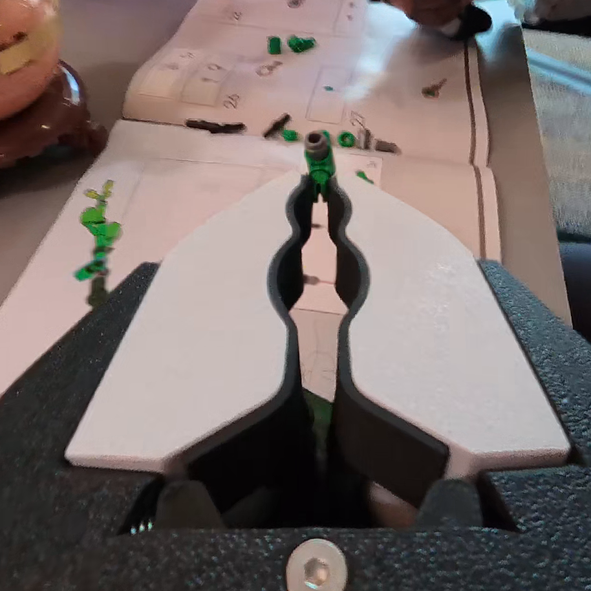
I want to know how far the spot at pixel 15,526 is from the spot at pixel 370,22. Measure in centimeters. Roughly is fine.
31 cm
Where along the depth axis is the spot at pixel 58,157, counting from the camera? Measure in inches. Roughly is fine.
9 in
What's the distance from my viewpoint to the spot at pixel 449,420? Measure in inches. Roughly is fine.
3 in
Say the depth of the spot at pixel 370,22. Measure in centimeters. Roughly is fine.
30 cm
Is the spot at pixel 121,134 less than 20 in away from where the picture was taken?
Yes
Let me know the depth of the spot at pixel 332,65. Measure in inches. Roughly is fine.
11 in
